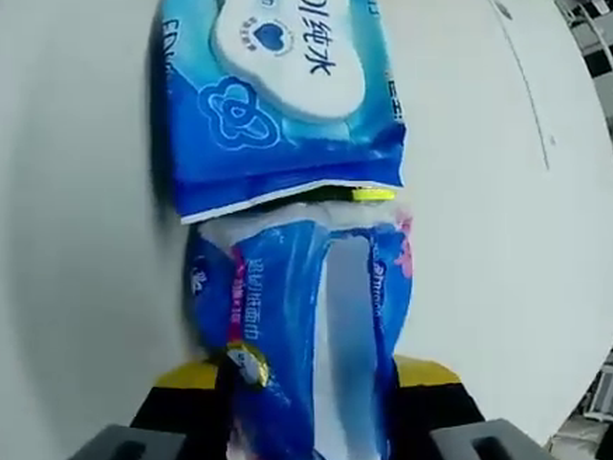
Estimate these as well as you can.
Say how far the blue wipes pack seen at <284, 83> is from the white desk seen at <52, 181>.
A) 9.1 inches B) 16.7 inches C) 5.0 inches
C)
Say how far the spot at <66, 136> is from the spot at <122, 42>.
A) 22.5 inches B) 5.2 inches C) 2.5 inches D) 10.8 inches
C)
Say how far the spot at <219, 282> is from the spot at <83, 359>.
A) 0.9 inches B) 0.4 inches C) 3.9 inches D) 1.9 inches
C)
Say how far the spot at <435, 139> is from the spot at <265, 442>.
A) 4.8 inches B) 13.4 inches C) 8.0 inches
C)
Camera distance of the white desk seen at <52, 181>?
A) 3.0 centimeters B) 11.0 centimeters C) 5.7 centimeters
B)
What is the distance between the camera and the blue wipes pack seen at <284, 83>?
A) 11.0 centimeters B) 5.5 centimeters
A)
